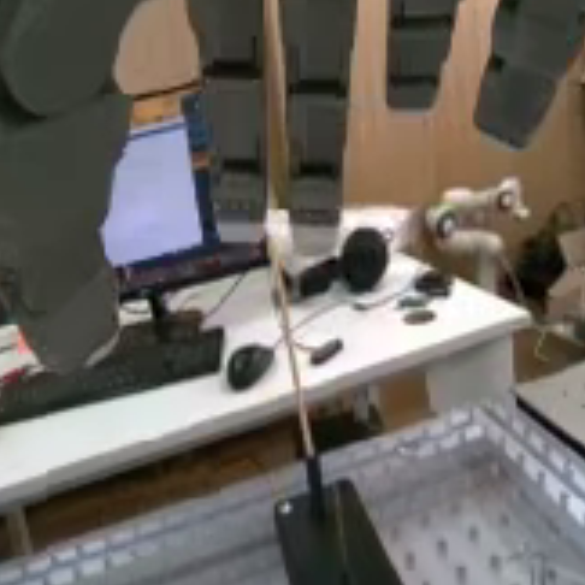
<question>Pixel (370,88) is how far from the camera? Reply in plain English.</question>
<answer>2.55 m or so.</answer>
<question>What's the depth to pixel (525,204)? Reply in plain English.</question>
<answer>2.95 m.</answer>
<question>At what distance from the camera does pixel (471,243) appear? Reply in plain English.</question>
<answer>2.54 m or so.</answer>
<question>Do you think pixel (543,409) or pixel (492,265) is closer to the camera? Reply in plain English.</question>
<answer>Looks like pixel (543,409).</answer>
<question>Between pixel (532,489) and pixel (366,276), what's closest to the camera? Reply in plain English.</question>
<answer>Looks like pixel (532,489).</answer>
<question>What's the spatial distance between pixel (525,204) and pixel (366,276)? Reply in plain English.</question>
<answer>approx 2.29 m</answer>
<question>How much distance lies between pixel (532,489) and pixel (370,88), point to point? Reply in plain English.</question>
<answer>Approximately 2.37 m.</answer>
